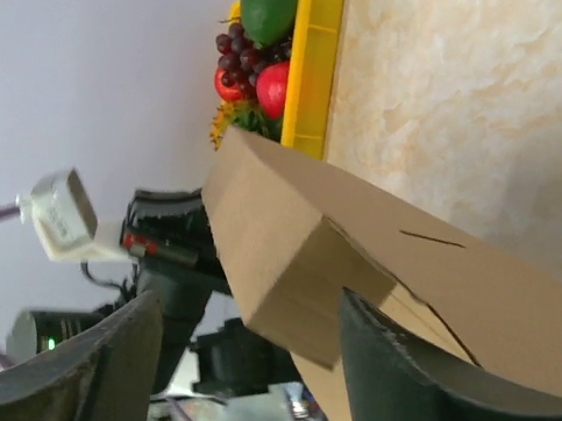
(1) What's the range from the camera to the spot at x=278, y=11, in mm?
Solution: 515 millimeters
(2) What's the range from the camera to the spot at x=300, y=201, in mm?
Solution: 163 millimeters
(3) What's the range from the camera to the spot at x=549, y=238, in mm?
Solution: 317 millimeters
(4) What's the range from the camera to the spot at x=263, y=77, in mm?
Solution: 564 millimeters
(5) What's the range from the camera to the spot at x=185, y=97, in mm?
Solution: 750 millimeters
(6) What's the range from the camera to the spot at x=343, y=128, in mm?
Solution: 544 millimeters
